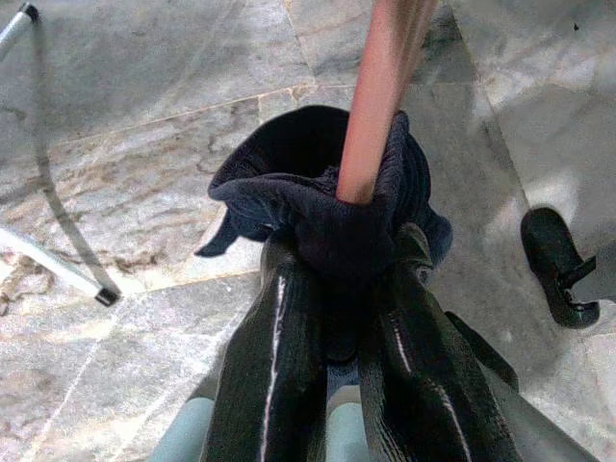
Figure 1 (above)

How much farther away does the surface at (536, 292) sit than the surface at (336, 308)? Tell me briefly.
Approximately 561 mm.
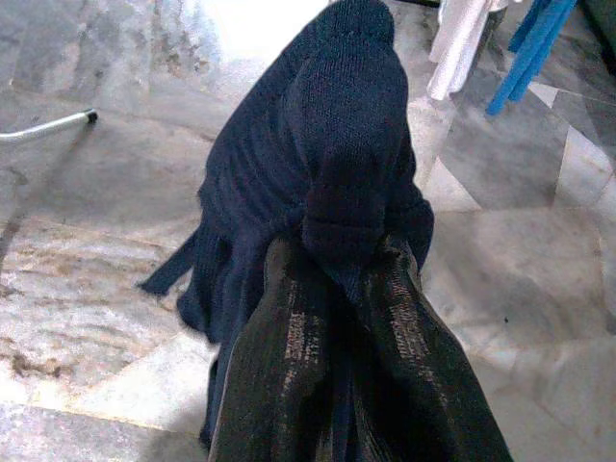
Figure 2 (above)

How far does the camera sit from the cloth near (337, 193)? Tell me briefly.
76 mm.
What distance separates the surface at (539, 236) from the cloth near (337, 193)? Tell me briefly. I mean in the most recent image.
Roughly 1017 mm in a straight line.
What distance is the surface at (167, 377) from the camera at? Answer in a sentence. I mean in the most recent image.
That's 664 mm.
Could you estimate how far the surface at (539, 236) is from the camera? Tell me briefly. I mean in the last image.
Around 934 mm.
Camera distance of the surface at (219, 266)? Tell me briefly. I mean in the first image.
Roughly 698 mm from the viewpoint.
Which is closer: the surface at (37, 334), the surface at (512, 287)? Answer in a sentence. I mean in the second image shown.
I'd say the surface at (37, 334).
